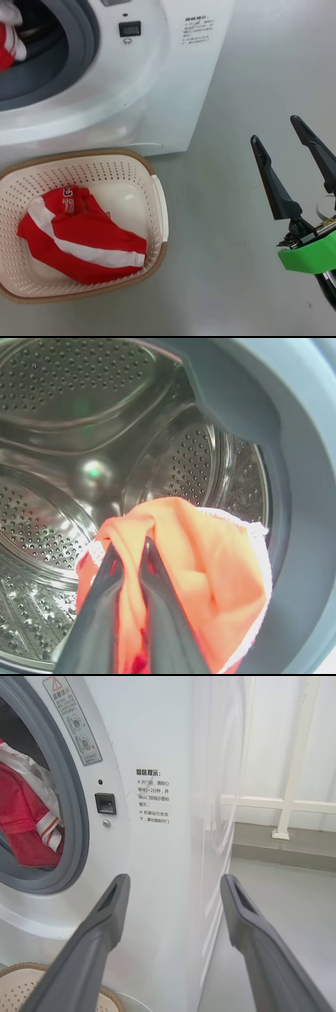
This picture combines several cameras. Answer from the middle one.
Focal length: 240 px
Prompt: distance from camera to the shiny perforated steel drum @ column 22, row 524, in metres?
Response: Roughly 0.454 metres.

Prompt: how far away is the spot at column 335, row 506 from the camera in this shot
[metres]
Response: I'd estimate 0.136 metres.

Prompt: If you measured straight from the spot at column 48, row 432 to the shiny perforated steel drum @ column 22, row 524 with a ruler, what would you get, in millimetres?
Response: I'd say 197 millimetres.

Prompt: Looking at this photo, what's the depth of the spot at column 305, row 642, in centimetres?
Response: 16.9 centimetres or so.

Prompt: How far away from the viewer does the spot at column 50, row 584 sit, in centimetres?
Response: I'd estimate 46.2 centimetres.

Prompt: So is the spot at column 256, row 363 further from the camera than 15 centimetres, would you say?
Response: No

